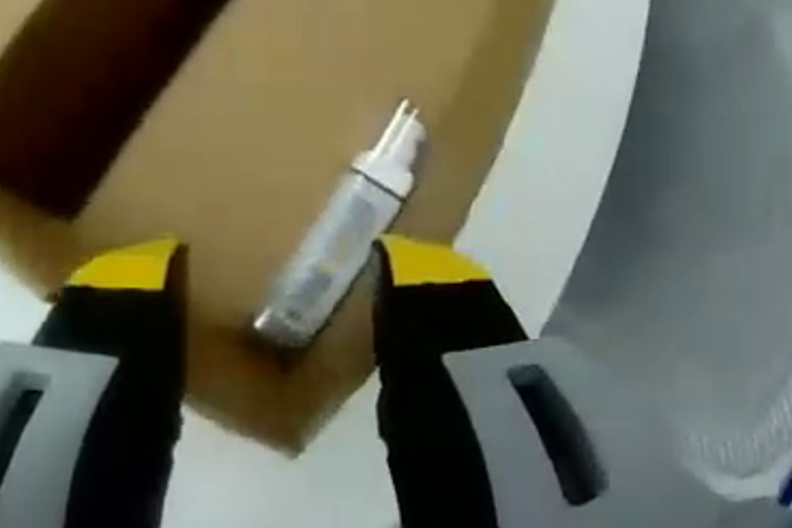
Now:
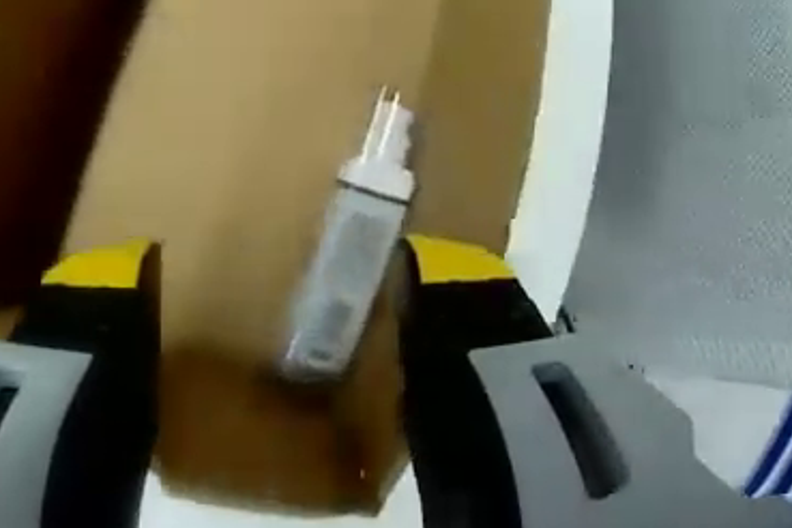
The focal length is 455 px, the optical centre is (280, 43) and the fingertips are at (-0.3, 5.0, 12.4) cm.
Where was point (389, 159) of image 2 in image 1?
[397, 160]
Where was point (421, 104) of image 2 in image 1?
[437, 126]
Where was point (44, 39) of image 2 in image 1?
[137, 8]
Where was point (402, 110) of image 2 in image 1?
[416, 123]
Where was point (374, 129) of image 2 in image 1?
[390, 132]
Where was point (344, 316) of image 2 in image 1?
[325, 284]
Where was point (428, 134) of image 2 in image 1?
[434, 148]
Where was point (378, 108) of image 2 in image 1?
[397, 116]
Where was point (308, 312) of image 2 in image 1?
[294, 276]
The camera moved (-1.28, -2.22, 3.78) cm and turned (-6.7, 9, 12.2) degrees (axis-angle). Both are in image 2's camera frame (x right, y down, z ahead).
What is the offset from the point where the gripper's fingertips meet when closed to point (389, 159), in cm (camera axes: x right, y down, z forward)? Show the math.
In image 1: (397, 160)
Lens distortion: small
Corrected for the turn = (397, 160) rotated by (6.7, -9, -12.2) degrees = (337, 84)
Parallax in y = 84 - 159 = -75 px
Pixels from centre = 84 - 43 = 41 px
Depth = (focal length · move down - pixels from centre · move ahead) / parallax = (455 · (-2.22) - 41 · 3.78) / (-75) = (-1010.1 - 154.98) / (-75) = -1165.08 / (-75) = 15.5 cm
Right of the camera ≈ 3.9 cm
Down from the camera ≈ 4.2 cm
Offset = (right, down, depth) - fingertips = (3.9, 4.2, 15.5) - (-0.3, 5.0, 12.4) = (4.2, -0.8, 3.1) cm
Is that point where the fingertips would close? no
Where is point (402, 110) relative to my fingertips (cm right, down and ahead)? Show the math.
In image 1: (416, 123)
Lens distortion: small
Corrected for the turn = (416, 123) rotated by (6.7, -9, -12.2) degrees = (348, 46)
Parallax in y = 46 - 110 = -64 px
Pixels from centre = 46 - 43 = 3 px
Depth = (focal length · move down - pixels from centre · move ahead) / parallax = (455 · (-2.22) - 3 · 3.78) / (-64) = (-1010.1 - 11.34) / (-64) = -1021.44 / (-64) = 16.0 cm
Right of the camera = (x - centre x) · depth / focal length = (402 - 280) · 16.0 / 455 = 4.3 cm
Down from the camera = (y - centre y) · depth / focal length = (110 - 43) · 16.0 / 455 = 2.4 cm
Offset = (right, down, depth) - fingertips = (4.3, 2.4, 16.0) - (-0.3, 5.0, 12.4) = (4.6, -2.6, 3.6) cm
Is that point where the fingertips would close? no
